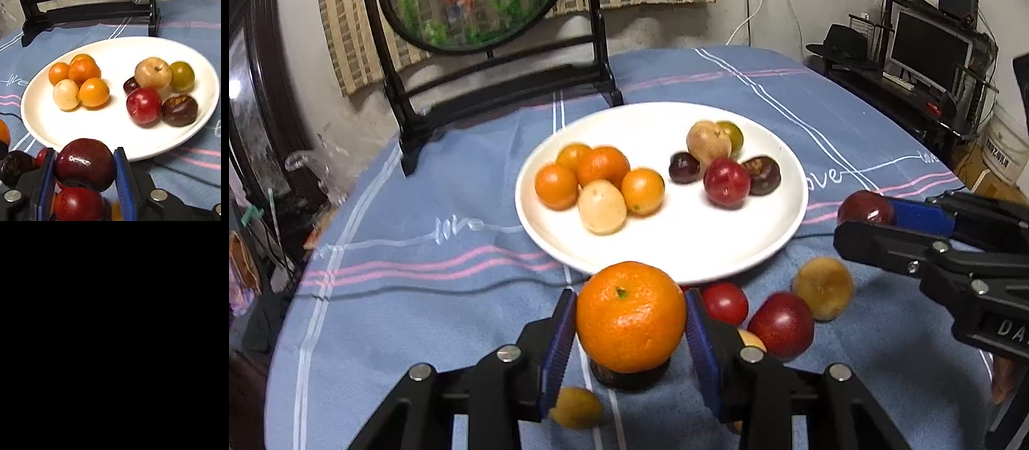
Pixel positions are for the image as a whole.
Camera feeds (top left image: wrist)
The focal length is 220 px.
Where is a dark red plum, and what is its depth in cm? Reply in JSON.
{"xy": [84, 163], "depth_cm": 10.2}
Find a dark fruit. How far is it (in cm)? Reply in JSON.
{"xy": [15, 167], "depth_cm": 21.4}
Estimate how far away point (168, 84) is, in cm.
24.3
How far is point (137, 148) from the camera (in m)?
0.215
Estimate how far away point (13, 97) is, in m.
0.344
